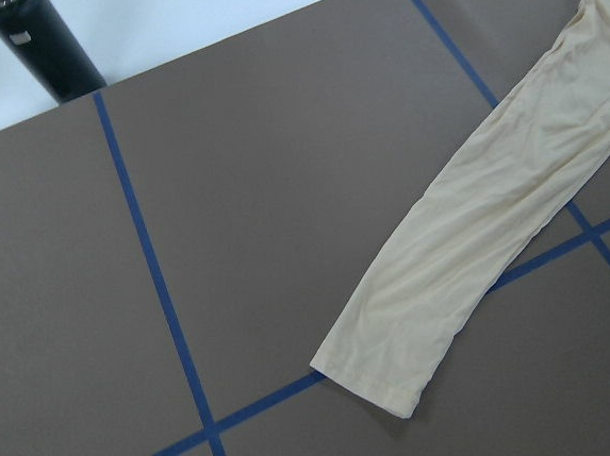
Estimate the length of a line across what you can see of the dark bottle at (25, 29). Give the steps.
Actual span ≈ 6.7 cm
Edges: (8, 45), (52, 6)
Span in pixels = √((52 - 8)² + (45 - 6)²) = 59 px
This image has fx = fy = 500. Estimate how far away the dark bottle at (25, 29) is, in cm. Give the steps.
Depth = focal length · actual span / span in pixels = 500 · 6.7 / 59 = 56.8 cm
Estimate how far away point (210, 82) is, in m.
0.585
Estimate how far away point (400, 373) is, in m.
0.440
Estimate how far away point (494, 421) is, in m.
0.424
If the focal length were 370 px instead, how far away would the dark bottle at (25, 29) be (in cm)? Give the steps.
Depth = focal length · actual span / span in pixels = 370 · 6.7 / 59 = 42.0 cm
